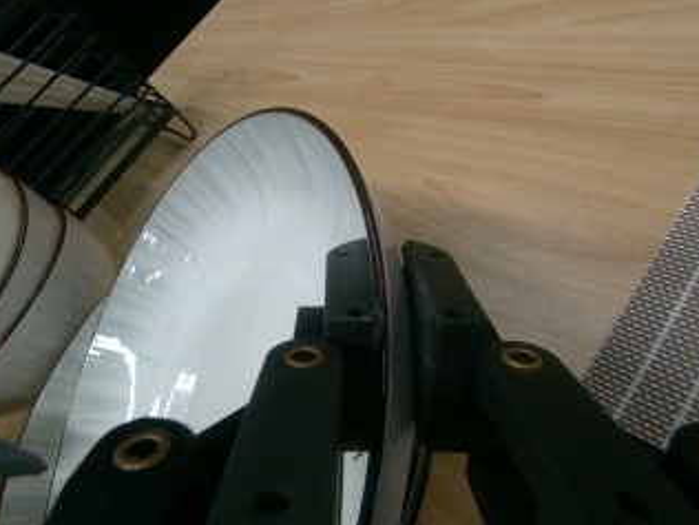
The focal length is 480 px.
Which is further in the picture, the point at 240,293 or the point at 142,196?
the point at 142,196

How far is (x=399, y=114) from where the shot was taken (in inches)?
10.11

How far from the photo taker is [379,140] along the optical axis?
25.3 centimetres

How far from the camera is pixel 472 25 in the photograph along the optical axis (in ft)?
0.881

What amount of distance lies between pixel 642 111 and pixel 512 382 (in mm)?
167

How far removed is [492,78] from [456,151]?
1.87 inches

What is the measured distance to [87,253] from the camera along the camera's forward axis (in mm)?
238

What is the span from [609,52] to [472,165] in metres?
0.077

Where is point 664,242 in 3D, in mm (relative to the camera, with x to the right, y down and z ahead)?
(102, -6, 156)

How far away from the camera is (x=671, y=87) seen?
18.6 cm

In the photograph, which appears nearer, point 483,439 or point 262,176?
point 483,439

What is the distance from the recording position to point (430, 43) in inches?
11.00

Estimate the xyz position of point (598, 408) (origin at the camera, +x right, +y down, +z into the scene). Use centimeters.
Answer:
(3.2, 1.9, 6.2)

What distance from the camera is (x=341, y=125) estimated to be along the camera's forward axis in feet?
0.909

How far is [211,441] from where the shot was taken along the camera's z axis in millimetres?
64

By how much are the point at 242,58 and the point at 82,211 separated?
181 millimetres

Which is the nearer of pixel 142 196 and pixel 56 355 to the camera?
pixel 56 355

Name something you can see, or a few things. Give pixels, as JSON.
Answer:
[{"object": "top plate", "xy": [235, 271]}, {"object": "black wire basket", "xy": [36, 118]}]
